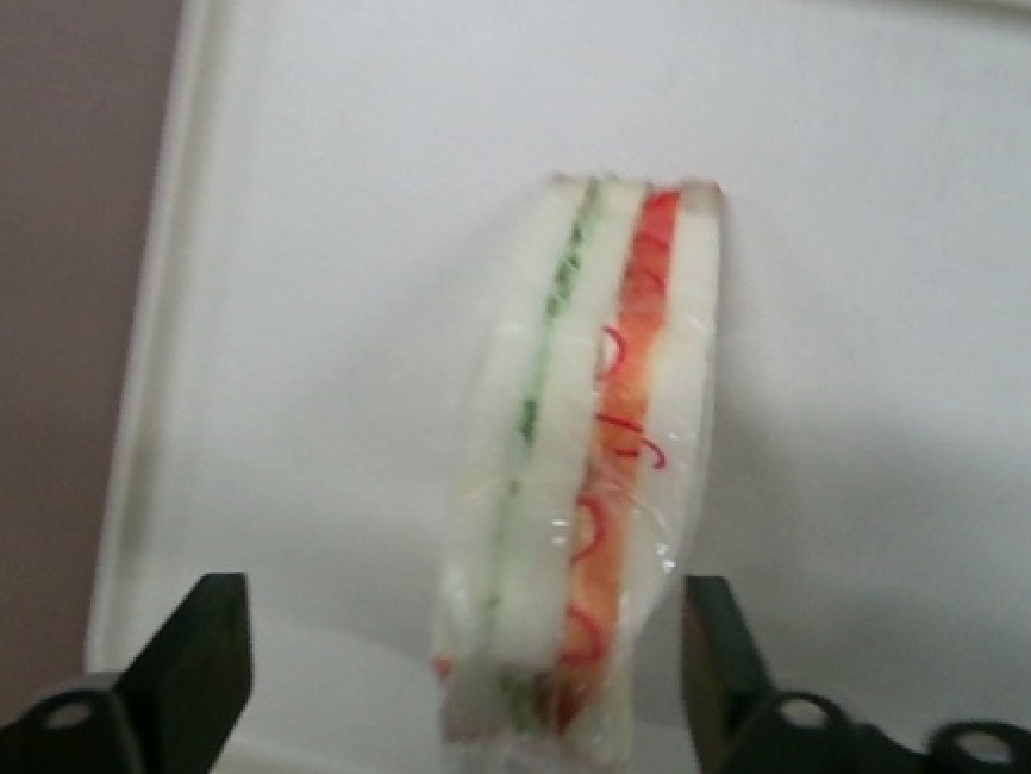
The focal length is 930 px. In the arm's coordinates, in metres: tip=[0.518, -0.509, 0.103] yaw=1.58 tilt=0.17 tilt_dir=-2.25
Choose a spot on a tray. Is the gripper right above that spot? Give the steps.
Tray: at (1001, 496)
Where the gripper would land: (486, 574)
Offset right in the image ≈ 0.125 m
Offset up in the image ≈ -0.005 m, ignoring height (the point only appears above the landing spot because of the viewpoint)
Image right, in the arm's axes = (cos(yaw), sin(yaw)) = (cos(1.58), sin(1.58)) = (-0.009, 1.000)
Image up, in the arm's axes = (-sin(yaw), cos(yaw)) = (-1.000, -0.009)
Move = offset right × image right + offset up × image up = 0.125 × (-0.009, 1.000) + (-0.005) × (-1.000, -0.009) = (0.004, 0.125) m
Target = tip + move = (0.518, -0.509) + (0.004, 0.125) = (0.522, -0.384) m
Distance to move = √(0.004² + 0.125²) = 0.125 m
Lined up (within 0.02 m)? 0.125 ≥ 0.02, so no
